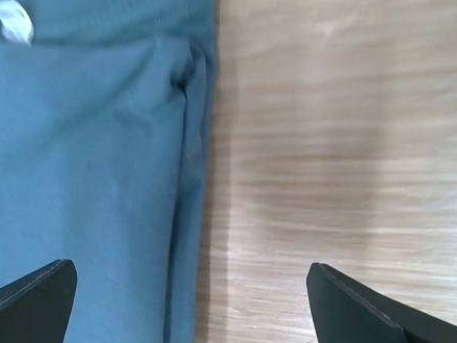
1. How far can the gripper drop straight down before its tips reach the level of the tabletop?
I'd estimate 6.4 centimeters.
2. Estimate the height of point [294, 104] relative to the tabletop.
It's 0.0 centimeters up.
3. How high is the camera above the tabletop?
It's 19.3 centimeters up.
